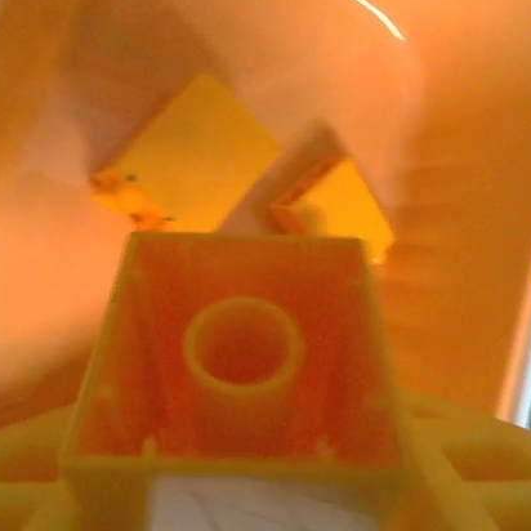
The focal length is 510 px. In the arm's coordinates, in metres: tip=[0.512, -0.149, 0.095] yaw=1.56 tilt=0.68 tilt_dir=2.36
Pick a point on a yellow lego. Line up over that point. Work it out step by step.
Yellow lego: at (249, 364)
Where the gripper would land: (137, 334)
Offset right in the picture: about -0.007 m (measured in the arm's xy plane; from this camera angle, the point appears right of the landing spot)
Offset up in the picture: about 0.011 m (measured in the arm's xy plane; from this camera angle, the point appears below the landing spot)
Picture right, in the arm's axes = (cos(yaw), sin(yaw)) = (cos(1.56), sin(1.56)) = (0.011, 1.000)
Picture up, in the arm's axes = (-sin(yaw), cos(yaw)) = (-1.000, 0.011)
Move = offset right * picture right + offset up * picture up = -0.007 * (0.011, 1.000) + 0.011 * (-1.000, 0.011) = (-0.011, -0.007) m
Goal = tip + move = (0.512, -0.149) + (-0.011, -0.007) = (0.501, -0.156) m
Distance to move = sqrt((-0.011)^2 + (-0.007)^2) = 0.013 m
Lined up already (within 0.02 m)? 0.013 < 0.02, so yes
